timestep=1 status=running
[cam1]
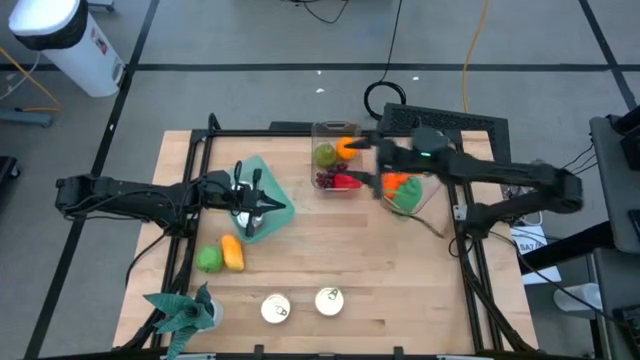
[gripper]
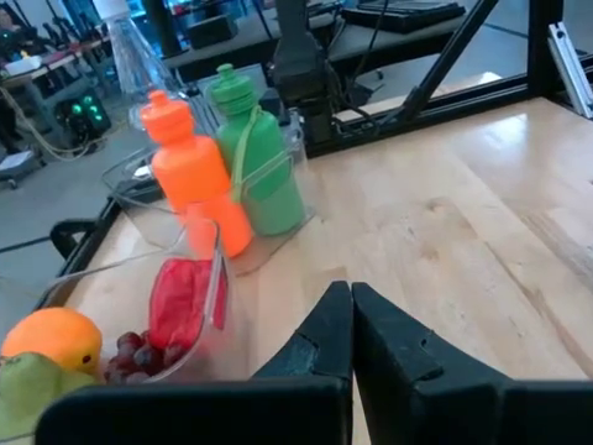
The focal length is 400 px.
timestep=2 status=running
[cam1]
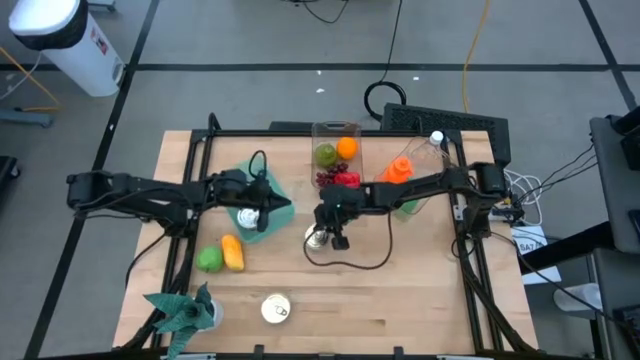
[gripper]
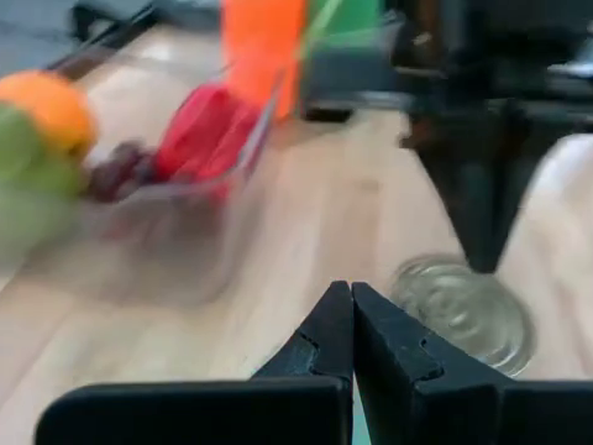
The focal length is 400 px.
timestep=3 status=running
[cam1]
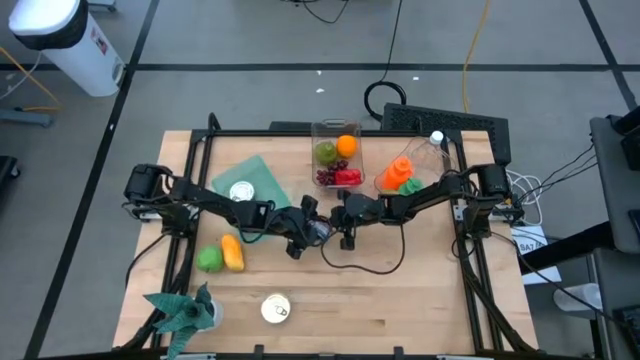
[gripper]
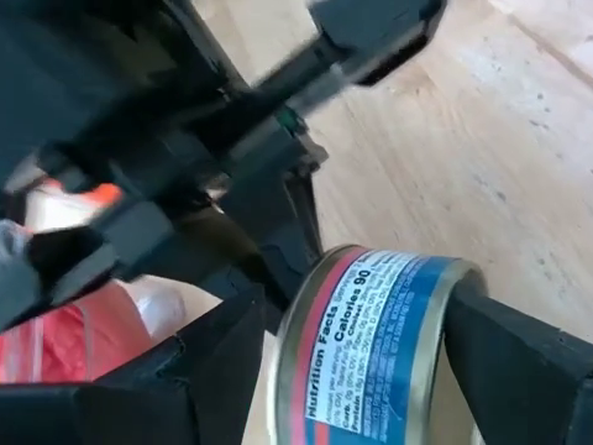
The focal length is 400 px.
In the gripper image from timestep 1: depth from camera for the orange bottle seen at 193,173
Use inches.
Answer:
16.2
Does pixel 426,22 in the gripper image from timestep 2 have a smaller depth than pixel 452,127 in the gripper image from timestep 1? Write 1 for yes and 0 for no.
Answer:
1
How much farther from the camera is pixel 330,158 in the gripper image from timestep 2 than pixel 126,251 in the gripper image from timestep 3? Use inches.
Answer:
10.6
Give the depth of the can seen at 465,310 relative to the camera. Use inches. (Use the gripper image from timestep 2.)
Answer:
10.7
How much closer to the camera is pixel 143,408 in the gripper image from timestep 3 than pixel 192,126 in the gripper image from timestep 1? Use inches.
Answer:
14.4
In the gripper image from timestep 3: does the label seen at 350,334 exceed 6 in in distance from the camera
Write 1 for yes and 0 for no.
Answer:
0
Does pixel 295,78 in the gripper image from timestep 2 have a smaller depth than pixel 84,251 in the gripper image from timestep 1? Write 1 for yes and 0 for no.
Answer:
1
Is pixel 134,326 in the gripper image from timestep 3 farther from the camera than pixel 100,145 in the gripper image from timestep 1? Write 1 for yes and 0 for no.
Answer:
0
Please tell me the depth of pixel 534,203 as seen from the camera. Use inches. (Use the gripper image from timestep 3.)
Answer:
6.3
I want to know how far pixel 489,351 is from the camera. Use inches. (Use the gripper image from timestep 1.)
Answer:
11.4
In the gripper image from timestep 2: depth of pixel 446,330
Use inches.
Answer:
10.2
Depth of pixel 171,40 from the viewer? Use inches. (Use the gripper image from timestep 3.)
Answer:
4.3
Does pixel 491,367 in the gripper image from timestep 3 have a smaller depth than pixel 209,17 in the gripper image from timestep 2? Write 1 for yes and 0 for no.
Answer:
1
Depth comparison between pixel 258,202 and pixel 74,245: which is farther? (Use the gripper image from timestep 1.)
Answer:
pixel 74,245
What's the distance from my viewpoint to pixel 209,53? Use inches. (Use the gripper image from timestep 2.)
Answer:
20.9
